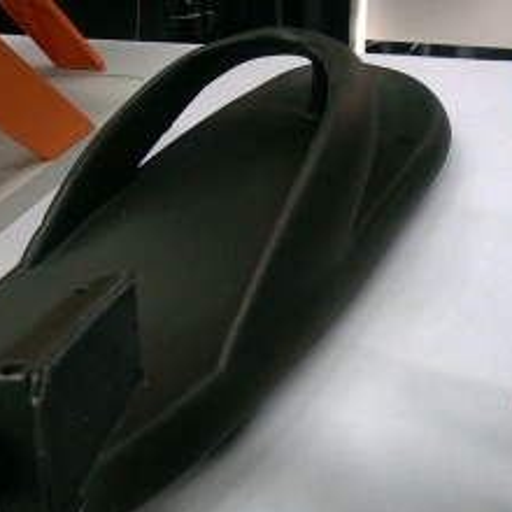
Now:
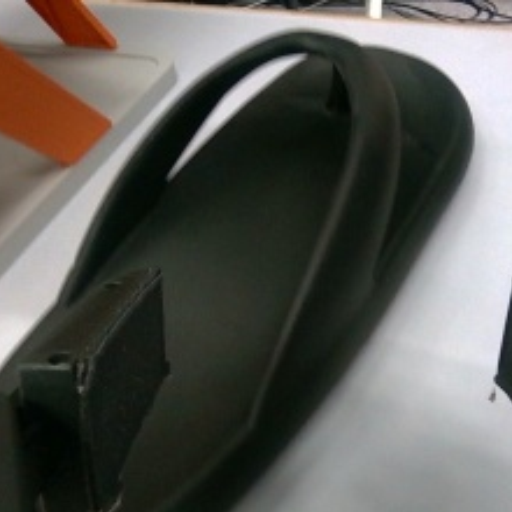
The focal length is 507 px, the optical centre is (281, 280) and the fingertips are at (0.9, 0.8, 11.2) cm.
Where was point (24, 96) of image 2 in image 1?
[7, 82]
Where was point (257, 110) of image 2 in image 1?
[237, 112]
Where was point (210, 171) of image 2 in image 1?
[185, 159]
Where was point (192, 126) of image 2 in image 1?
[170, 113]
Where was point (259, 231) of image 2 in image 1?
[232, 210]
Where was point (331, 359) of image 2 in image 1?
[305, 313]
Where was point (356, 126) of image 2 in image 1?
[332, 103]
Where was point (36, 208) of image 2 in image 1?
[10, 195]
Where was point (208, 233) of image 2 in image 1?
[180, 211]
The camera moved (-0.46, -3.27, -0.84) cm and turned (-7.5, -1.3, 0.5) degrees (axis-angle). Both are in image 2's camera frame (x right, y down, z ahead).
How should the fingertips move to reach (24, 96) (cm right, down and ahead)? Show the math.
In image 1: (7, 82)
Lens distortion: small
With the camera's turn undone = (7, 82) rotated by (7.5, 1.3, -0.5) degrees = (3, 7)
Disparity in y = 7 - 96 = -89 px
Pixels from centre = 7 - 280 = -273 px
Depth = (focal length * move down - pixels from centre * move ahead) / disparity = (507 * (-3.27) - (-273) * (-0.84)) / (-89) = (-1657.89 - 229.32) / (-89) = -1887.21 / (-89) = 21.2 cm
Right of the camera: about -10.9 cm
Down from the camera: about -7.8 cm
Offset = (right, down, depth) - fingertips = (-10.9, -7.8, 21.2) - (0.9, 0.8, 11.2) = (-11.8, -8.6, 10.0) cm
If I closed now, would that point be between the fingertips? no
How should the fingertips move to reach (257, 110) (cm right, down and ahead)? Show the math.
In image 1: (237, 112)
Lens distortion: small
With the camera's turn undone = (237, 112) rotated by (7.5, 1.3, -0.5) degrees = (245, 35)
Disparity in y = 35 - 110 = -75 px
Pixels from centre = 35 - 280 = -245 px
Depth = (focal length * move down - pixels from centre * move ahead) / disparity = (507 * (-3.27) - (-245) * (-0.84)) / (-75) = (-1657.89 - 205.8) / (-75) = -1863.69 / (-75) = 24.8 cm
Right of the camera = (x - centre x) * depth / focal length = (257 - 281) * 24.8 / 507 = -1.2 cm
Down from the camera = (y - centre y) * depth / focal length = (110 - 280) * 24.8 / 507 = -8.3 cm
Offset = (right, down, depth) - fingertips = (-1.2, -8.3, 24.8) - (0.9, 0.8, 11.2) = (-2.1, -9.1, 13.6) cm
If I closed now, would that point be between the fingertips? no
